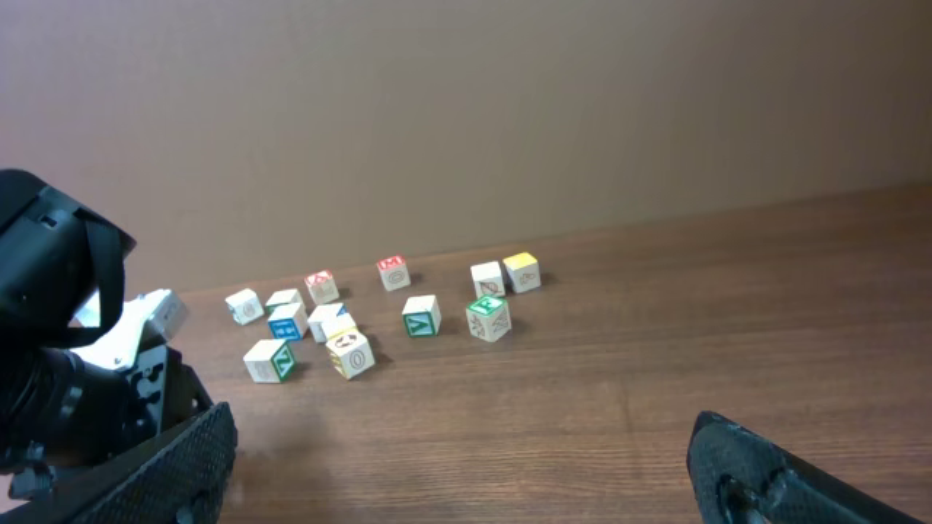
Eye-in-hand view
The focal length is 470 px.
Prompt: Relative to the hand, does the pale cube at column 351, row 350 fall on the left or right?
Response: Left

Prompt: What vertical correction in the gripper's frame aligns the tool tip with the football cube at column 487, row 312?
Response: Down by 5.9 in

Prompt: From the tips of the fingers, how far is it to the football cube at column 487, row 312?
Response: Approximately 13.3 in

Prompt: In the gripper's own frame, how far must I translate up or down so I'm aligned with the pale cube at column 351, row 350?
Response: Down by 6.9 in

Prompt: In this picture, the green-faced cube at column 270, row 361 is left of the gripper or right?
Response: Left

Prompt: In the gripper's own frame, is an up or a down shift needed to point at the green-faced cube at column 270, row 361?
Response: Down

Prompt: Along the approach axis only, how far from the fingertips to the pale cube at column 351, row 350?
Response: Approximately 10.9 in

